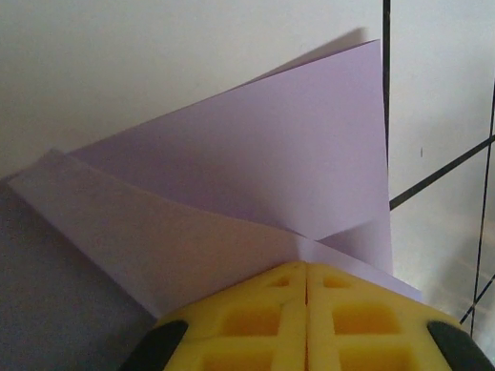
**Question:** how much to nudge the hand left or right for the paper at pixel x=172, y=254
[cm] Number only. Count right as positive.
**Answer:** -2.5

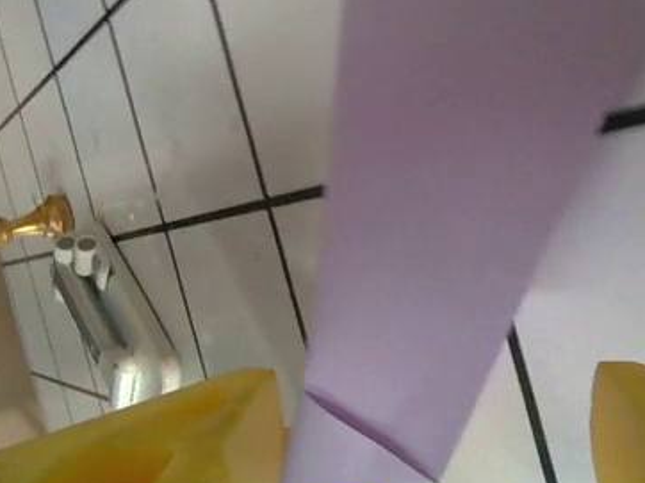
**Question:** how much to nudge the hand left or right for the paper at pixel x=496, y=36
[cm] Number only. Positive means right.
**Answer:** 1.5

